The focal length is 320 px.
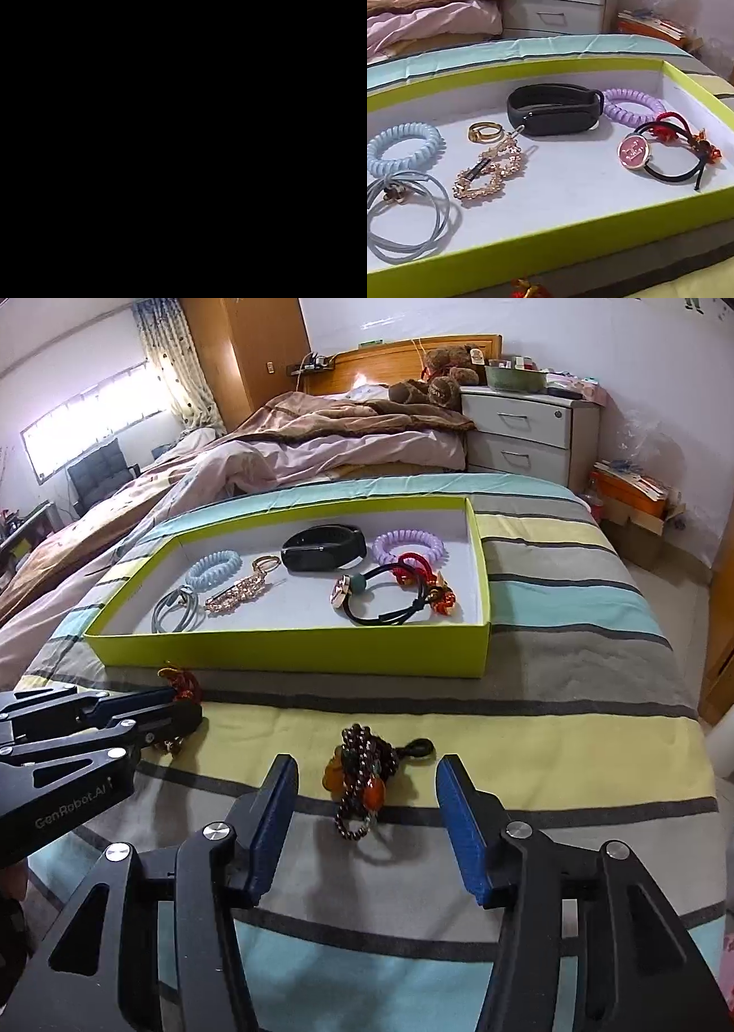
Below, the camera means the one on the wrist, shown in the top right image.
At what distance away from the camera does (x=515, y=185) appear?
175mm

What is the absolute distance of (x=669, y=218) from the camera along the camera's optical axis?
0.445 feet

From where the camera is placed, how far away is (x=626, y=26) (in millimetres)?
1307

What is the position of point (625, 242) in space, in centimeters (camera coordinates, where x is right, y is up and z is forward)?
(3.4, -4.1, 13.7)

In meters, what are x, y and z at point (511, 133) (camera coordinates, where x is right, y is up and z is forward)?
(-0.024, 0.009, 0.195)

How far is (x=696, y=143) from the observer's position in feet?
0.676

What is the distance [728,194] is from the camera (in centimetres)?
14.1

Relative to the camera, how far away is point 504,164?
18.6 centimetres

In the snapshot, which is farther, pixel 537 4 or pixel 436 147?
pixel 537 4

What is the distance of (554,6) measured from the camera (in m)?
1.134

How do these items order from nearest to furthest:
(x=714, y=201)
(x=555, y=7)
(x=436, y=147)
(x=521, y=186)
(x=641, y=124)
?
(x=714, y=201), (x=521, y=186), (x=436, y=147), (x=641, y=124), (x=555, y=7)

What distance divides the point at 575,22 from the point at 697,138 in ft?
3.474

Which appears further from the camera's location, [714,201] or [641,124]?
[641,124]

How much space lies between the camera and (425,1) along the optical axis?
3.047ft

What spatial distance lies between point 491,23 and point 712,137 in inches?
40.89

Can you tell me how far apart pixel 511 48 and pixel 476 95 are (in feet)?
0.445

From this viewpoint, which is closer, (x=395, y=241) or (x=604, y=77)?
(x=395, y=241)

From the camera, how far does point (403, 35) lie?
798 millimetres

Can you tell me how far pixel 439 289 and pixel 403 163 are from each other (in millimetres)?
91

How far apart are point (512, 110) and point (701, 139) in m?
0.130

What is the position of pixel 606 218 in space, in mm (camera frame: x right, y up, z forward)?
(21, -26, 117)

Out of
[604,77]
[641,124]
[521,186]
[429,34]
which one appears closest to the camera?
[521,186]

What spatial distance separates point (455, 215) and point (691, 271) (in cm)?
12.1
